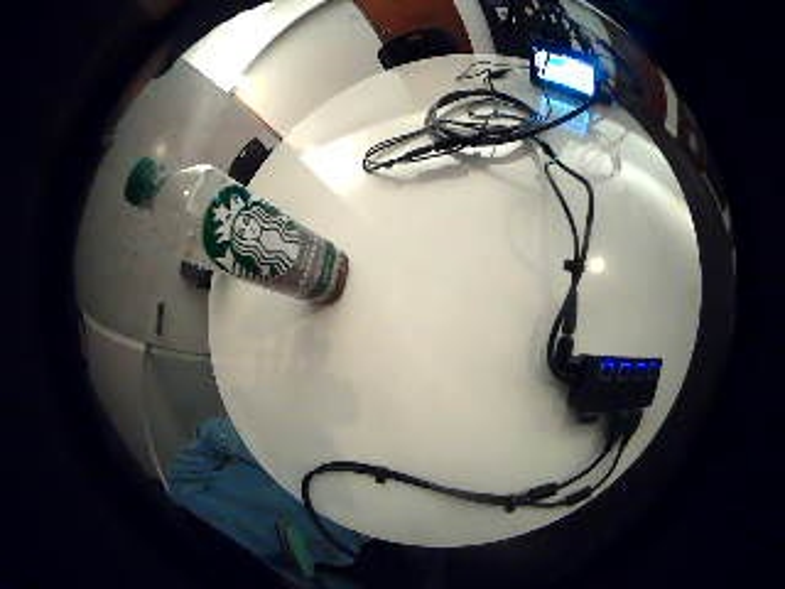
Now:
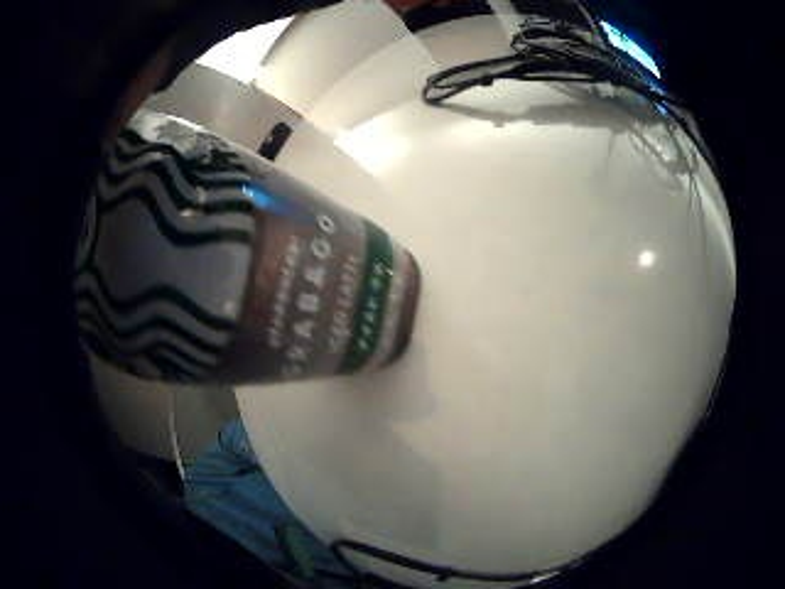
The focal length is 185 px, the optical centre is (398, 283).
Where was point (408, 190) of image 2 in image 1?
[347, 225]
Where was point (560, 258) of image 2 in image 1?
[398, 253]
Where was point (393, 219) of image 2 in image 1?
[339, 239]
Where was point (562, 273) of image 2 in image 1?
[398, 258]
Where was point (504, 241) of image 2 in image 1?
[379, 248]
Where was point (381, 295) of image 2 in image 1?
[330, 266]
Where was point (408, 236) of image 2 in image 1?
[345, 246]
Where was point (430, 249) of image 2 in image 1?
[353, 252]
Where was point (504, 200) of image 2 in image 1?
[382, 231]
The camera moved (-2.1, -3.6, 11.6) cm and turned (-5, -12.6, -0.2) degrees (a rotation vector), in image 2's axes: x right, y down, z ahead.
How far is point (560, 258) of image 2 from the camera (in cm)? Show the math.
In image 1: (398, 253)
Lens distortion: too large to triangulate
Estimated depth ~ 5.3 cm
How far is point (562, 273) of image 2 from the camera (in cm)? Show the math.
In image 1: (398, 258)
Lens distortion: too large to triangulate
Estimated depth ~ 5.2 cm
